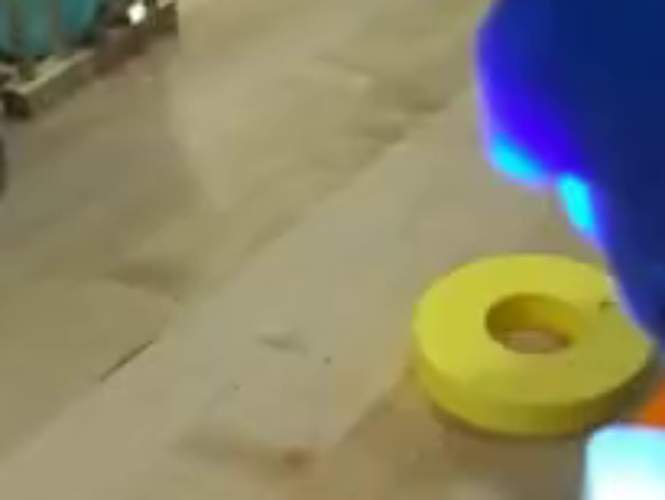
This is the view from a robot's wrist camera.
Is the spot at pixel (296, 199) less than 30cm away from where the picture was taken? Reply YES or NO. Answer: NO
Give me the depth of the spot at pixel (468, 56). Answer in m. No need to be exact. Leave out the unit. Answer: 0.65
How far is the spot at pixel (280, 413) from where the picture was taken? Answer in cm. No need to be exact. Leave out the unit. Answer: 42
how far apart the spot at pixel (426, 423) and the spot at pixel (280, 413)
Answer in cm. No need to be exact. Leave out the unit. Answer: 5
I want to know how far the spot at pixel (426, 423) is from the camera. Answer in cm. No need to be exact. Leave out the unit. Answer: 41
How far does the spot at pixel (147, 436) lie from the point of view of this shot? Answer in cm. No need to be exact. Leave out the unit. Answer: 41
